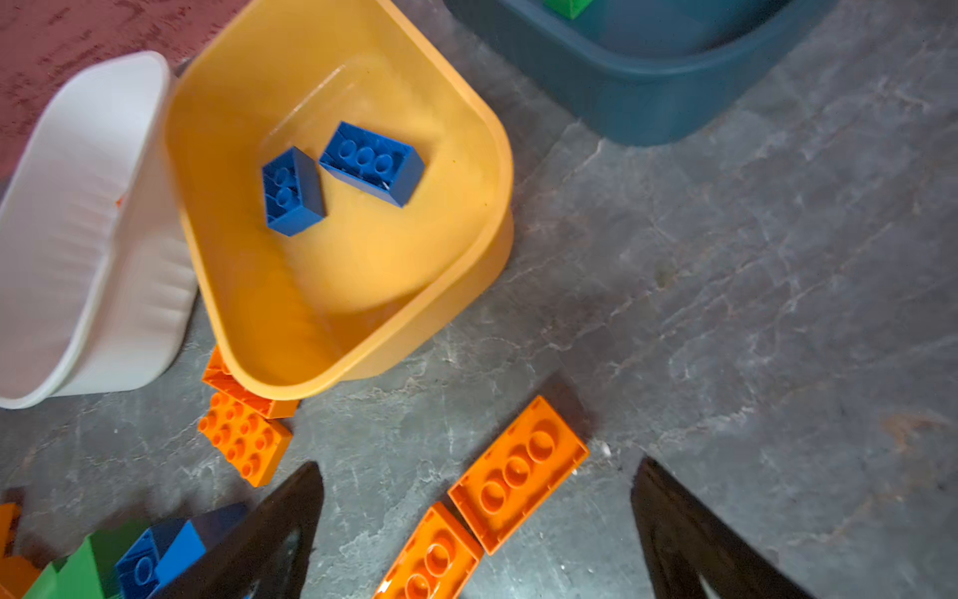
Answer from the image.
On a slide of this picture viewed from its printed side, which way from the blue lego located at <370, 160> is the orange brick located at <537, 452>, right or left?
Right

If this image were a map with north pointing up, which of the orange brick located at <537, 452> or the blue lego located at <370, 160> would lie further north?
The blue lego

